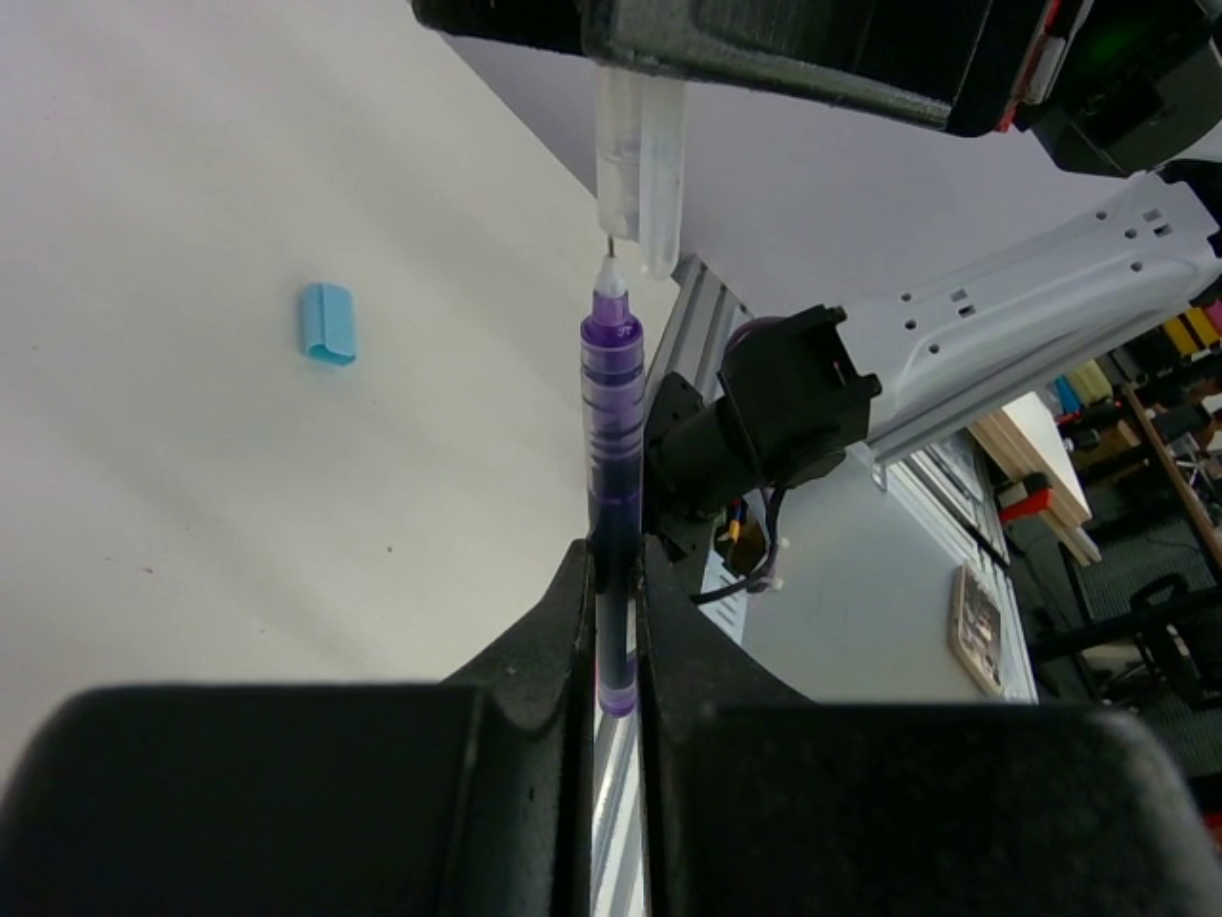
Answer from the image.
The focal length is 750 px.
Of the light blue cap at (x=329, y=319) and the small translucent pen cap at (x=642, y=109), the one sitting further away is the light blue cap.
